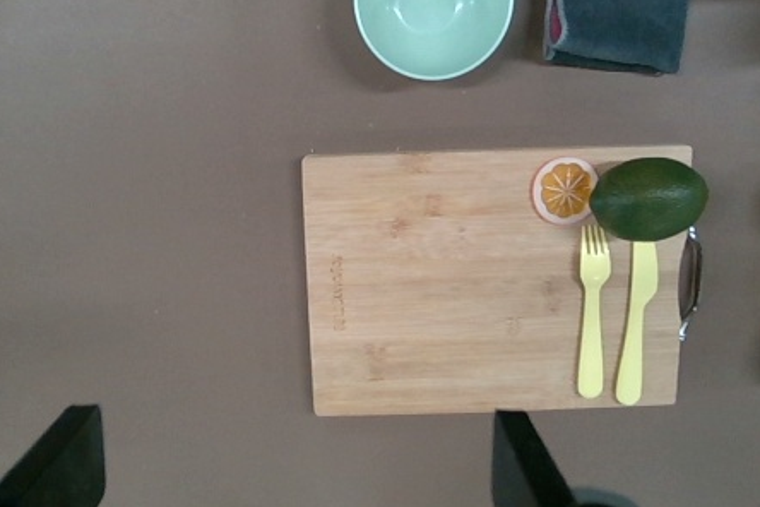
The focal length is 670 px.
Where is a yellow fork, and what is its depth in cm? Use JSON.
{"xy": [593, 240], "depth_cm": 56.3}
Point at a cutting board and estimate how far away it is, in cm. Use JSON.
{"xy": [444, 293], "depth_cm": 58.1}
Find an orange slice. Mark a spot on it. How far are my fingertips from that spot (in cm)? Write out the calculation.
Where the fingertips would meet: at (304, 425), depth ≈ 16.4 cm
Orange slice: at (567, 180), depth ≈ 55.6 cm
Forward = object depth − fingertip depth = 55.6 − 16.4 = 39.2 cm
Right of the fingertips ≈ 19.5 cm
Down from the fingertips ≈ -6.3 cm
Straight-line distance = √(forward² + right² + down²) = √(39.2² + 19.5² + (-6.3)²) = 44.2 cm
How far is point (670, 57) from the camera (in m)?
0.535
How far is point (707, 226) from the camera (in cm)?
58.0
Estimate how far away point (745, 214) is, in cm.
57.8
